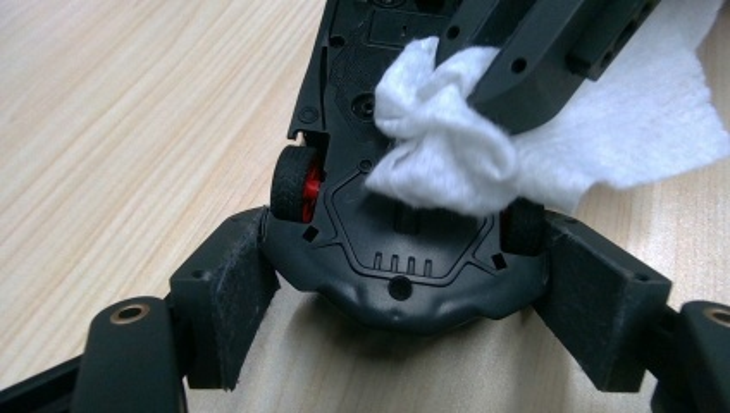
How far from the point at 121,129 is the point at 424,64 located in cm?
15.4

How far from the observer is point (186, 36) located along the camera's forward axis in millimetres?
204

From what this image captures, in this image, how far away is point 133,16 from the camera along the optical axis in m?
0.227

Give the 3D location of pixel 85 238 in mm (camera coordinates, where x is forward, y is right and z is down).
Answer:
(142, -107, 12)

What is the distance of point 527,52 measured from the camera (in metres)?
0.071

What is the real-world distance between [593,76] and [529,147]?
0.059 feet

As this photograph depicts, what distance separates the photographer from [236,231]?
3.09 inches

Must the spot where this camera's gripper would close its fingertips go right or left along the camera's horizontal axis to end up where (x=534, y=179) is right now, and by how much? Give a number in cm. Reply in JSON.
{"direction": "right", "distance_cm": 2.7}

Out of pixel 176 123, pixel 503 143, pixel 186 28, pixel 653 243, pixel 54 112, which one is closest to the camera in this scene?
pixel 503 143

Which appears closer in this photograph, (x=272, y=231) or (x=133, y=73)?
(x=272, y=231)

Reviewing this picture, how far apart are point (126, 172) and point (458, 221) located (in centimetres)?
14.4

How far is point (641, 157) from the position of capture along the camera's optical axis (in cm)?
8.3

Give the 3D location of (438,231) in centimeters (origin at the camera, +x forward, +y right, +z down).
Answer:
(8.0, 1.6, 0.5)

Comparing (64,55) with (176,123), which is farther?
(64,55)

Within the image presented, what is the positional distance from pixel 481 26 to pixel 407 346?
0.081 m

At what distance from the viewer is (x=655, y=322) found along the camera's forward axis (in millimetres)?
60

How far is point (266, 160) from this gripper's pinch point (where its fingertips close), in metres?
0.064

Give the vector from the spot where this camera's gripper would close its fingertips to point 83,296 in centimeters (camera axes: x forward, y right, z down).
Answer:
(1.5, -10.7, 2.4)

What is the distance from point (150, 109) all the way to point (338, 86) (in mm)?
127

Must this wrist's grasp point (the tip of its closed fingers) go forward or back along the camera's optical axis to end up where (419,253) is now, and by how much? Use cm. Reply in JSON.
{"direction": "back", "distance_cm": 3.5}

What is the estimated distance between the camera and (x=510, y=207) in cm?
8.5

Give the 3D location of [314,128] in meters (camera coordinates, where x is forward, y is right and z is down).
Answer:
(0.090, -0.012, -0.019)

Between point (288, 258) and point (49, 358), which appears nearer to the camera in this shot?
point (288, 258)

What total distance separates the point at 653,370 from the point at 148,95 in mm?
212

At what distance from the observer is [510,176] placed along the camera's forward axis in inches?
2.75

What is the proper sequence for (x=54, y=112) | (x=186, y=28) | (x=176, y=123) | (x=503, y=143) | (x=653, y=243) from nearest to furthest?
(x=503, y=143) → (x=653, y=243) → (x=176, y=123) → (x=54, y=112) → (x=186, y=28)

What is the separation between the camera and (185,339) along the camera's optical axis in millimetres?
63
